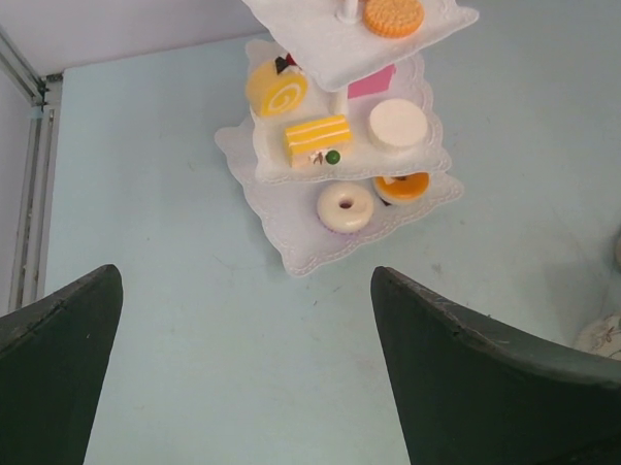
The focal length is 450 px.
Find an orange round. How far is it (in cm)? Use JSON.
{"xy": [392, 8], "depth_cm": 35.8}
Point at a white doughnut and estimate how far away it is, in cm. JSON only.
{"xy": [344, 199], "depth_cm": 54.7}
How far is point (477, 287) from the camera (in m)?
0.516
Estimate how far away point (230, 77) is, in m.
0.688
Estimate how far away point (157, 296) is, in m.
0.559
